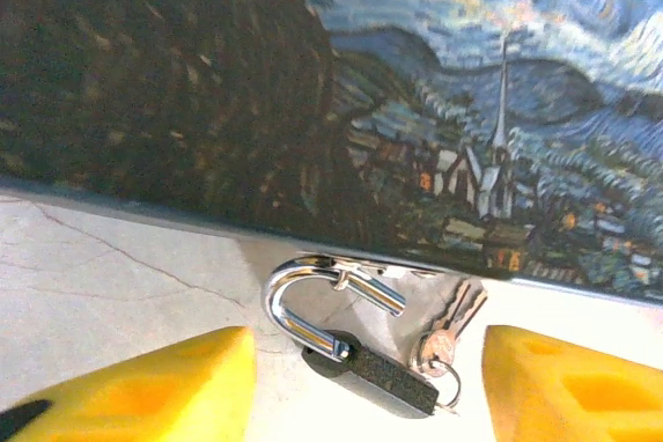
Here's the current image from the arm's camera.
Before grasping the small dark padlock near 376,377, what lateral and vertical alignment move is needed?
The offset is 0.2 cm right and 2.1 cm down.
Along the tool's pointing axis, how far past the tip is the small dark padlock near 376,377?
Approx. 1.2 cm.
